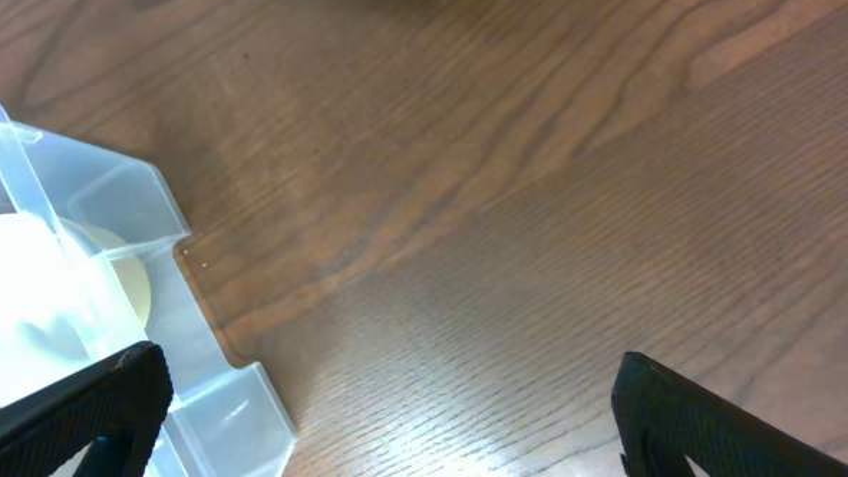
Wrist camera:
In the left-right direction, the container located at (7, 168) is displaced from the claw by 17 centimeters left.
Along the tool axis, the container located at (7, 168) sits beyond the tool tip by 13 centimeters.
